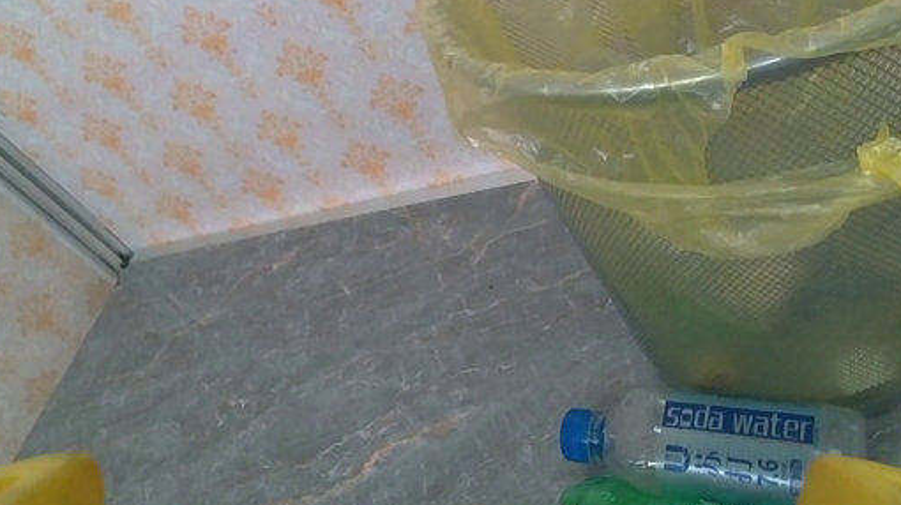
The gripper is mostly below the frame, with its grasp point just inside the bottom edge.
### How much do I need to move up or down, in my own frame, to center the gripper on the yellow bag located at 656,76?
Up: 0.8 in

